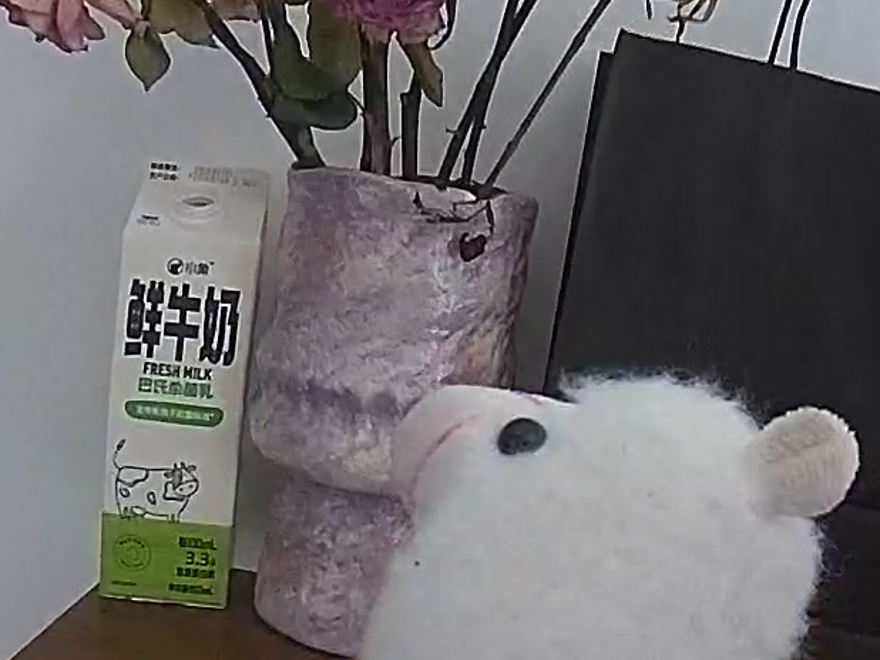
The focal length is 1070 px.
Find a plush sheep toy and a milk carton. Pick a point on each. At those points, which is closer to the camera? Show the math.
Plush sheep toy: pixel (584, 629), depth ~ 12.1 cm
Milk carton: pixel (197, 224), depth ~ 50.3 cm
Compare the depths: 12.1 < 50.3
Closer: plush sheep toy
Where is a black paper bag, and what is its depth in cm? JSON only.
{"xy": [791, 237], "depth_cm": 47.5}
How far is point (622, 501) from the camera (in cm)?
12.7
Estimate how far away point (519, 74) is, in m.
0.542
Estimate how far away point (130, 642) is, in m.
0.503
